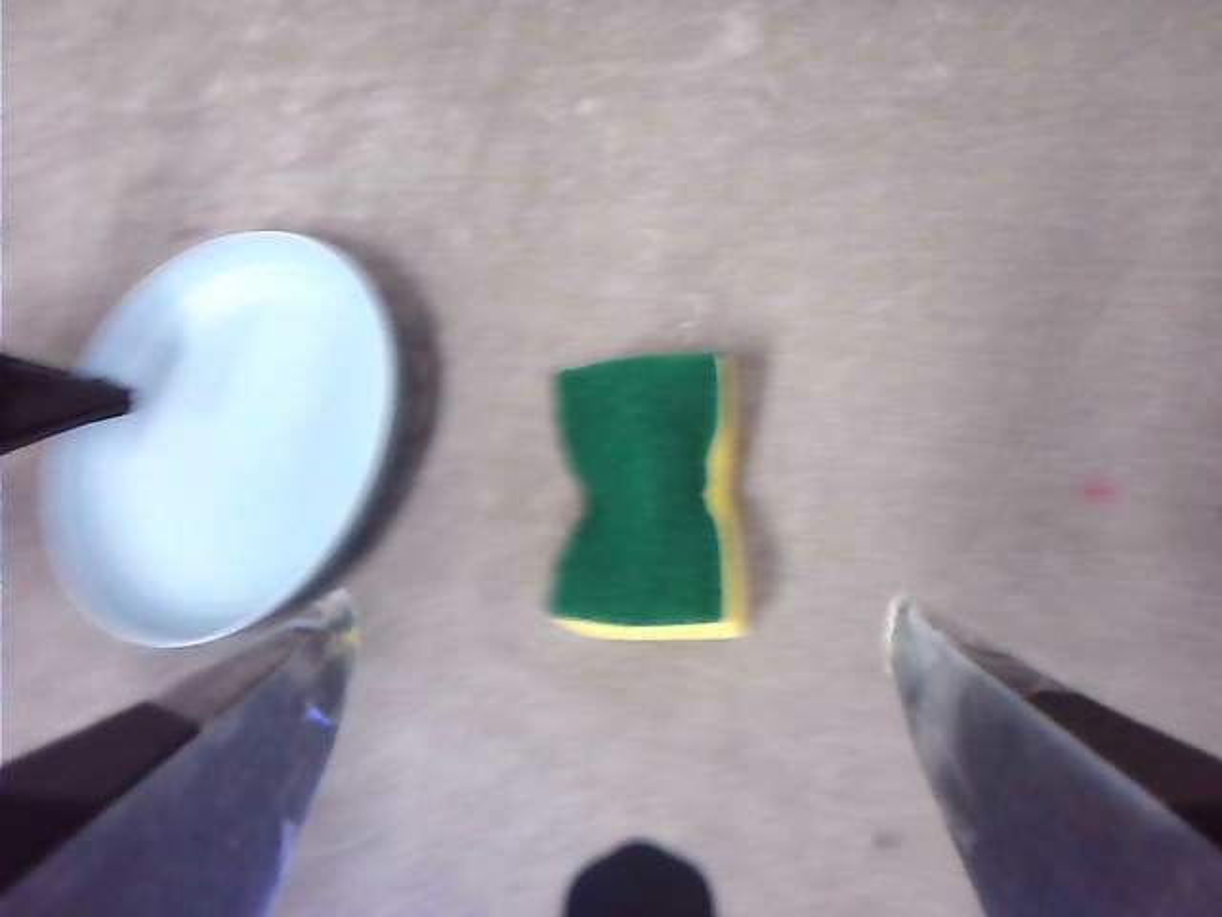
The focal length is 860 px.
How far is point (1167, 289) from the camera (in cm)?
29.3
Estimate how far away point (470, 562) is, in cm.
36.5
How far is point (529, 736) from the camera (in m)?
0.33
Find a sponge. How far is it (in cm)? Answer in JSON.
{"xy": [652, 562], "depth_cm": 30.0}
